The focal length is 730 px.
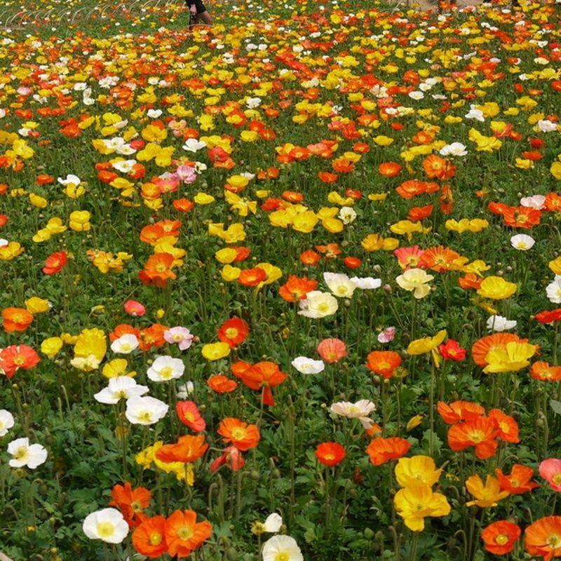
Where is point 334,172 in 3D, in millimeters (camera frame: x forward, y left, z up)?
(4312, -323, 639)

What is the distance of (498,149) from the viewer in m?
4.65

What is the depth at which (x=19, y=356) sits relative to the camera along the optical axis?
2316 millimetres

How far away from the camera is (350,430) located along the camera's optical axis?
7.30 feet

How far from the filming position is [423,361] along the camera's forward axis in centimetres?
270

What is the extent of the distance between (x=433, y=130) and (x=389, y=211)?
65cm

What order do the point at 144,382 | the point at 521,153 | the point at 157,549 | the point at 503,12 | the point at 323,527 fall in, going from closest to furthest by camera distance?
1. the point at 157,549
2. the point at 323,527
3. the point at 144,382
4. the point at 521,153
5. the point at 503,12

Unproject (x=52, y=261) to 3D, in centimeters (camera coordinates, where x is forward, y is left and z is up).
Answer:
(281, 88, 7)

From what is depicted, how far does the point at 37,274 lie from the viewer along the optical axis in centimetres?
357

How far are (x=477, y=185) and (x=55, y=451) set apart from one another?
2.91 metres

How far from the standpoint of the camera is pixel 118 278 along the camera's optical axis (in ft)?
11.2

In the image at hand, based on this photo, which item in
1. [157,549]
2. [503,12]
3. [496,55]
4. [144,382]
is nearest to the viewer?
[157,549]

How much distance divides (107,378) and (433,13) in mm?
8471

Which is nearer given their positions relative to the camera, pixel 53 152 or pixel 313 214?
pixel 313 214

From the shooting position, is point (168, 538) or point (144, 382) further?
point (144, 382)

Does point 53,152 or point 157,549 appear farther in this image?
point 53,152

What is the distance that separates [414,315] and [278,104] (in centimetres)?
345

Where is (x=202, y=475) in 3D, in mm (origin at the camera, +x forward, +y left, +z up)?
(2180, 235, -586)

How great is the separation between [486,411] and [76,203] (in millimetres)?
2753

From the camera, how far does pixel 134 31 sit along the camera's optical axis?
437 inches

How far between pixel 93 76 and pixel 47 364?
4963mm

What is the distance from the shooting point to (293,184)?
4359 mm

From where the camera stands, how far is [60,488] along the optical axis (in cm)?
219
